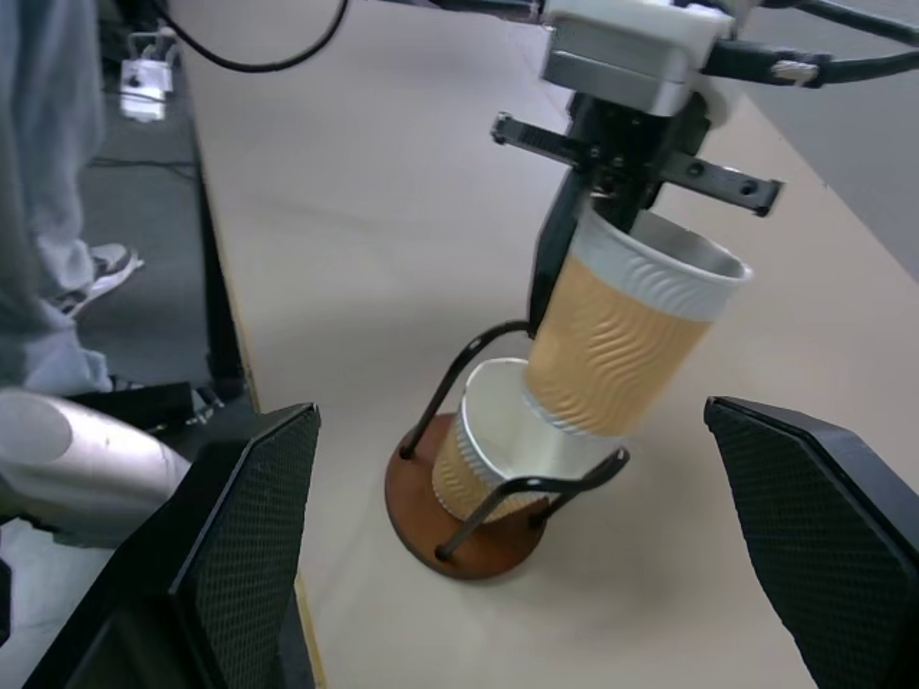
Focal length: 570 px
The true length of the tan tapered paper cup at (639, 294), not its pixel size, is 4 in.
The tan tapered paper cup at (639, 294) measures 2 in across.
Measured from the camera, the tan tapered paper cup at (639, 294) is 8 in away.
